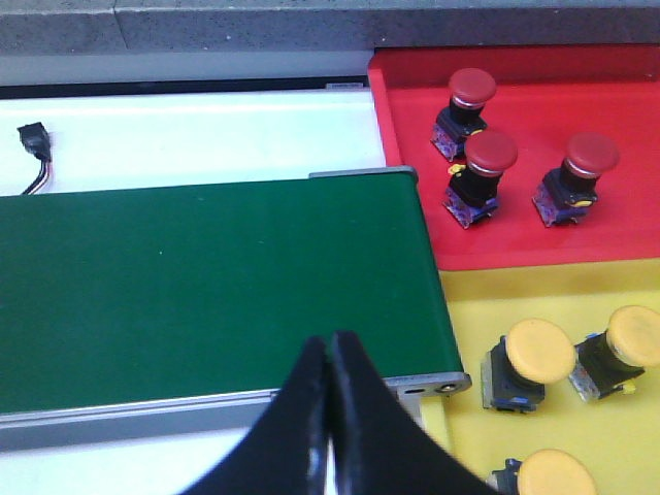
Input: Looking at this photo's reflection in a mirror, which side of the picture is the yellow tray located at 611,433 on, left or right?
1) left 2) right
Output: 1
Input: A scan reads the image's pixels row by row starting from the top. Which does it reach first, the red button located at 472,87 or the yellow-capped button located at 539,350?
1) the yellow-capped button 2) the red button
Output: 2
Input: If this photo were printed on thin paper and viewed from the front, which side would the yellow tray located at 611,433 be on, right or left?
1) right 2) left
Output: 1
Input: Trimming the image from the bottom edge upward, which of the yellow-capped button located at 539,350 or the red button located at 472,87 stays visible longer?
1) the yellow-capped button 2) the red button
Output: 2
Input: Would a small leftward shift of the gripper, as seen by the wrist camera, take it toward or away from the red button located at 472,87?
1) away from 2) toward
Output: 1
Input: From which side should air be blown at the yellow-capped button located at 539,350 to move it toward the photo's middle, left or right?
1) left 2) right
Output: 2
